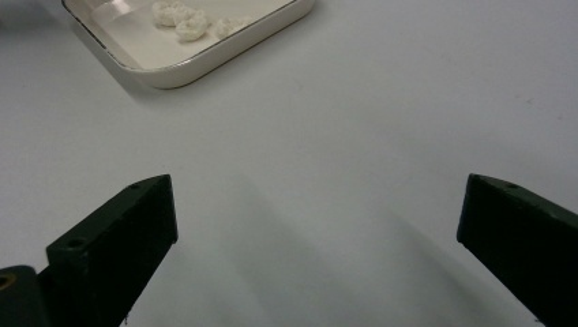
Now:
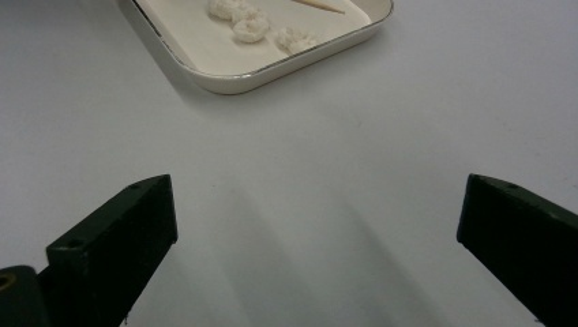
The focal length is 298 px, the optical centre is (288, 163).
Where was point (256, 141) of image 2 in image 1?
[204, 121]
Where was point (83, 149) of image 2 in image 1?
[48, 158]
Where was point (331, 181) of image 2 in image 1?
[277, 143]
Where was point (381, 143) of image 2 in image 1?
[324, 101]
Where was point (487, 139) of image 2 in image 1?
[431, 77]
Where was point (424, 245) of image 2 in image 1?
[372, 183]
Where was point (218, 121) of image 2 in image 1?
[168, 112]
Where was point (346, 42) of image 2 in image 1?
[281, 19]
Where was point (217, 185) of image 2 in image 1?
[169, 166]
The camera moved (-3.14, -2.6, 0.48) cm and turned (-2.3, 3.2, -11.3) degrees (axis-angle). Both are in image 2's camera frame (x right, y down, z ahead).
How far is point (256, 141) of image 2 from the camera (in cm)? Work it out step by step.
Match in image 1: (204, 121)
Lens distortion: small
Corrected for the turn = (204, 121) rotated by (2.3, -3.2, 11.3) degrees = (196, 90)
Shift in x = 196 - 256 = -60 px
Pixels from centre = 196 - 288 = -92 px
Depth = (focal length * move right - pixels from centre * move ahead) / shift = (298 * (-3.14) - (-92) * 0.48) / (-60) = (-935.72 - (-44.16)) / (-60) = -891.56 / (-60) = 14.9 cm
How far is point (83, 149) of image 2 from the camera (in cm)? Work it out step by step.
Match in image 1: (48, 158)
Lens distortion: small
Corrected for the turn = (48, 158) rotated by (2.3, -3.2, 11.3) degrees = (25, 94)
Shift in x = 25 - 83 = -58 px
Pixels from centre = 25 - 288 = -263 px
Depth = (focal length * move right - pixels from centre * move ahead) / shift = (298 * (-3.14) - (-263) * 0.48) / (-58) = (-935.72 - (-126.24)) / (-58) = -809.48 / (-58) = 14.0 cm
